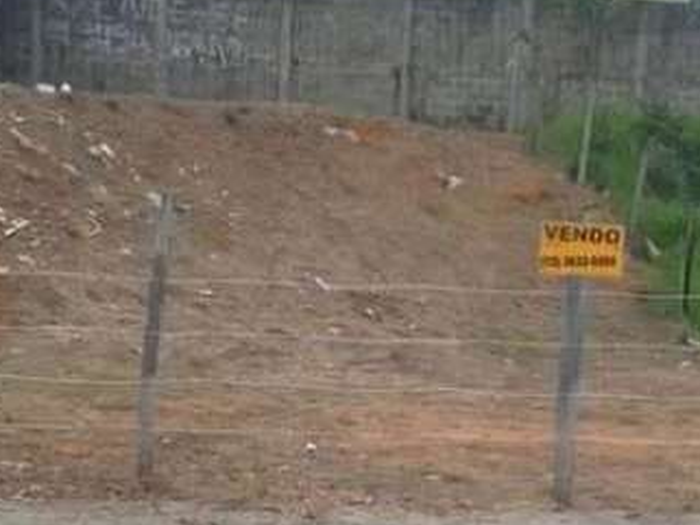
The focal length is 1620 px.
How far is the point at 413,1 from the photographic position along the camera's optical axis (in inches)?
1027

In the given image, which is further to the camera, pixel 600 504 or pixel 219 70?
pixel 219 70

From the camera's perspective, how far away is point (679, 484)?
1069 centimetres

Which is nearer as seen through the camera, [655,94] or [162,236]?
[162,236]

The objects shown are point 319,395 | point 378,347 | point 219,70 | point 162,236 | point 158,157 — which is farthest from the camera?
point 219,70

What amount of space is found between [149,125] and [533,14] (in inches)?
296

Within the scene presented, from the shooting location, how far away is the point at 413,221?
2142cm

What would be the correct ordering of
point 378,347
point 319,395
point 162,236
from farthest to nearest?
point 378,347
point 319,395
point 162,236

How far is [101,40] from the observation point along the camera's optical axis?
1015 inches

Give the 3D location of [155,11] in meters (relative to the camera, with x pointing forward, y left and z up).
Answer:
(25.75, 3.07, 3.96)

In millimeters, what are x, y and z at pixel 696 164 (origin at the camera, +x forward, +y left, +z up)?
(25366, -5365, 1510)

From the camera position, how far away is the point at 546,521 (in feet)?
30.4

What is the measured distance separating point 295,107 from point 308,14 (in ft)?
7.48

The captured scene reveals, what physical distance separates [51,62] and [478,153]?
23.0 ft

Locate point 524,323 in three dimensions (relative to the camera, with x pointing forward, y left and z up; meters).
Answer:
(18.80, -2.02, -0.71)

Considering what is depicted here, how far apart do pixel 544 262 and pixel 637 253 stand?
12.4 m

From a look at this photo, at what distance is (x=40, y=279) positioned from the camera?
54.9ft

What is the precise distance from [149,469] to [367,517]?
141cm

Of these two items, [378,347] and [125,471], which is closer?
[125,471]

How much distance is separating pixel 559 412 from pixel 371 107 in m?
16.8

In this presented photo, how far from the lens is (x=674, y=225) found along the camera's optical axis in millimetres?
22536

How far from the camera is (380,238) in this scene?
67.7ft

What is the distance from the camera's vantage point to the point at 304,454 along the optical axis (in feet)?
36.4
